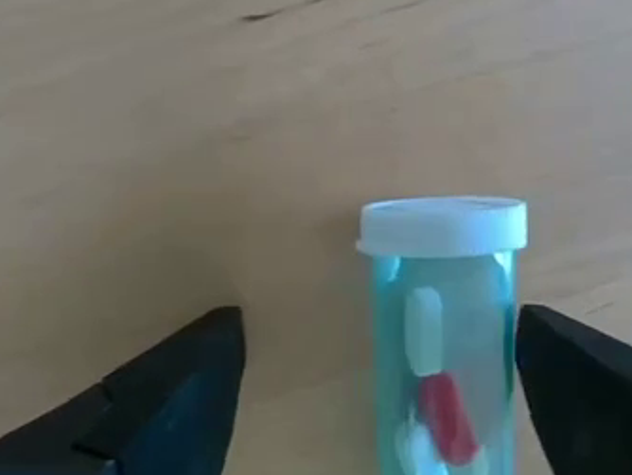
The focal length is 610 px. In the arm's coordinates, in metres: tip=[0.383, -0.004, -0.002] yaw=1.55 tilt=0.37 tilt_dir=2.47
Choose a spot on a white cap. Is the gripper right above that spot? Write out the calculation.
White cap: pixel (432, 226)
Going straight down, the gripper lands at: (374, 337)
Error right in the picture ≈ 0.005 m
Error up in the picture ≈ 0.020 m
Picture right, in the arm's axes = (cos(yaw), sin(yaw)) = (cos(1.55), sin(1.55)) = (0.021, 1.000)
Picture up, in the arm's axes = (-sin(yaw), cos(yaw)) = (-1.000, 0.021)
Move = error right × picture right + error up × picture up = 0.005 × (0.021, 1.000) + 0.020 × (-1.000, 0.021) = (-0.020, 0.005) m
Goal = tip + move = (0.383, -0.004) + (-0.020, 0.005) = (0.363, 0.001) m
Distance to move = √((-0.020)² + 0.005²) = 0.021 m
Lined up (within 0.02 m)? 0.021 ≥ 0.02, so no
